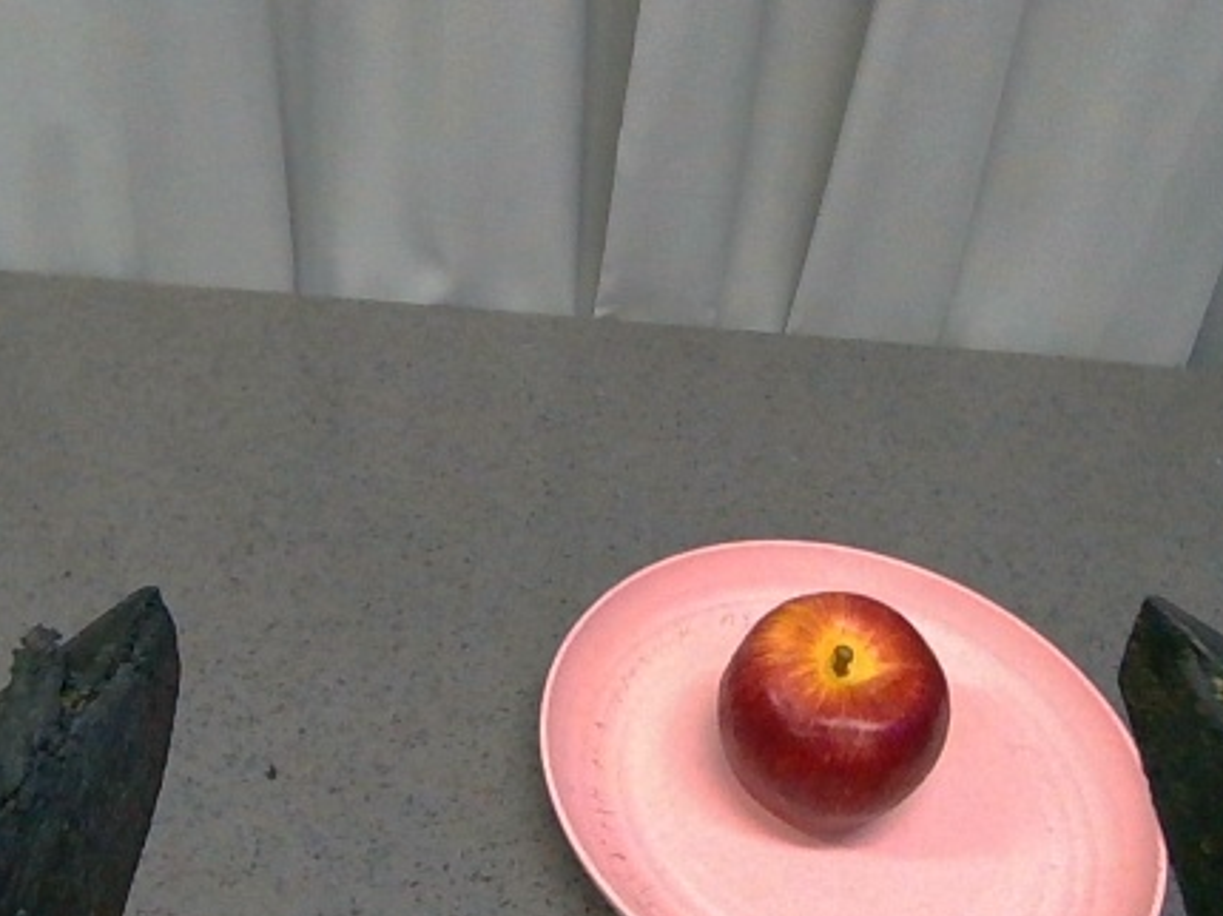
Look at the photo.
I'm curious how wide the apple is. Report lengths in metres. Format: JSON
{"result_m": 0.082}
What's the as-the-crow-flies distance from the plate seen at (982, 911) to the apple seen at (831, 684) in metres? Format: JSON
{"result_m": 0.095}
